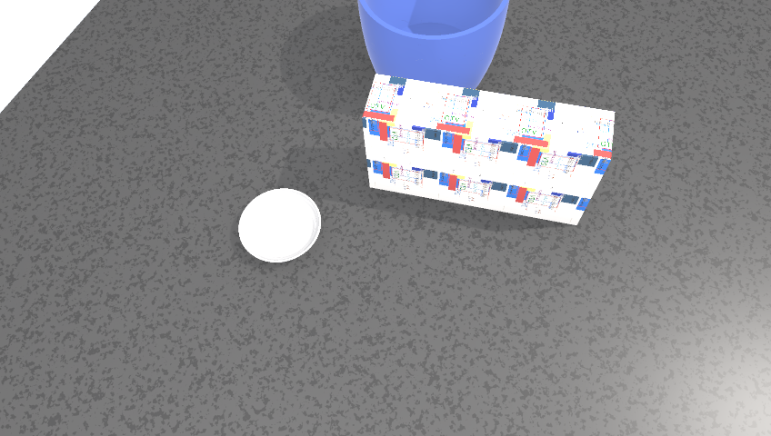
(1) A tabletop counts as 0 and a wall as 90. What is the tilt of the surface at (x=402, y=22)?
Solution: 76°
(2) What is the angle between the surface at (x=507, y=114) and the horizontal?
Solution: 0°
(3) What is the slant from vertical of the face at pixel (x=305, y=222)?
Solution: 90°
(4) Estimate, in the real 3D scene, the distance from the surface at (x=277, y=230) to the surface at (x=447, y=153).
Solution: 146 mm
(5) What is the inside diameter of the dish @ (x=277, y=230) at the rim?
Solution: 60 mm
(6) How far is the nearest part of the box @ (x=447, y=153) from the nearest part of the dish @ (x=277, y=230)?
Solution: 46 mm
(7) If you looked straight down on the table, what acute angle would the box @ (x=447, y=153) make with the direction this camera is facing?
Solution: 73°
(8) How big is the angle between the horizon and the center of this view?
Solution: 63°
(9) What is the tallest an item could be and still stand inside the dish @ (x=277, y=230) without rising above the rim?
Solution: 8 mm
